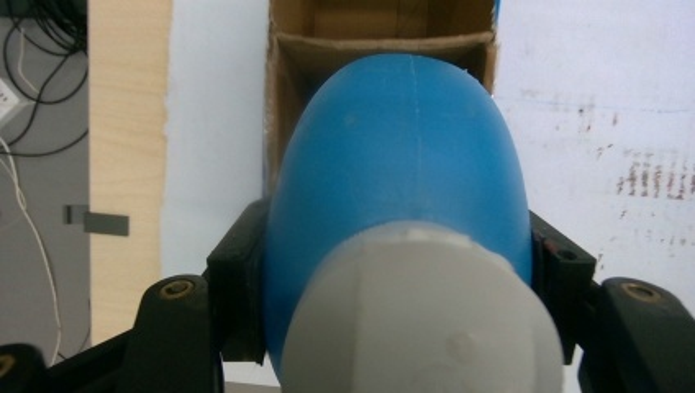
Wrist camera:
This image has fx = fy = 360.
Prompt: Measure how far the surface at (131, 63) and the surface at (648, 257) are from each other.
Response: approximately 52.1 cm

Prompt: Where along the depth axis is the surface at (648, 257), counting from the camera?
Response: approximately 33.1 cm

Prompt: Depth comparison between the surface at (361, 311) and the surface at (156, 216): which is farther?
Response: the surface at (156, 216)

